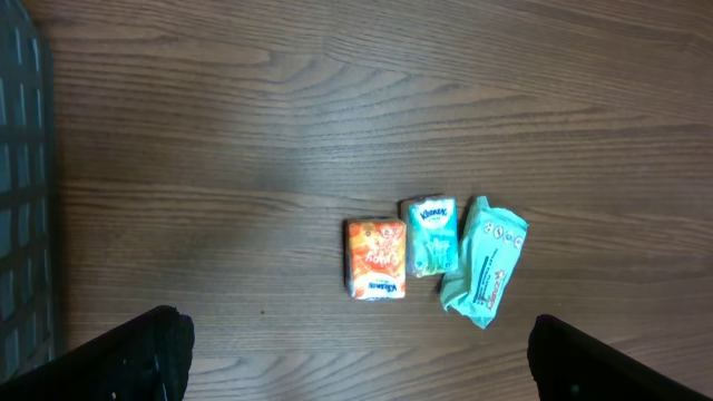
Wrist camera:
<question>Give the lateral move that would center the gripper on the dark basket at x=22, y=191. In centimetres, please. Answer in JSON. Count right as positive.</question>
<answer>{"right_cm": -20.7}</answer>
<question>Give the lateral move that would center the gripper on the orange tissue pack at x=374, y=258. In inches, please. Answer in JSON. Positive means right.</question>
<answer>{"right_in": 0.6}</answer>
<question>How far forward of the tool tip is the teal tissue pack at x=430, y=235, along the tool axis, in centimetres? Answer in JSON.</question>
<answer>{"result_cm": 22.2}</answer>
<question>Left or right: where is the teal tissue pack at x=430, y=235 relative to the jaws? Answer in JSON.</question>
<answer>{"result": "right"}</answer>
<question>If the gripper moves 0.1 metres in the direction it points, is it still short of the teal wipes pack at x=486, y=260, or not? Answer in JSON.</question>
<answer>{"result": true}</answer>
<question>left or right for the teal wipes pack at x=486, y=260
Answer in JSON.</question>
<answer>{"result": "right"}</answer>
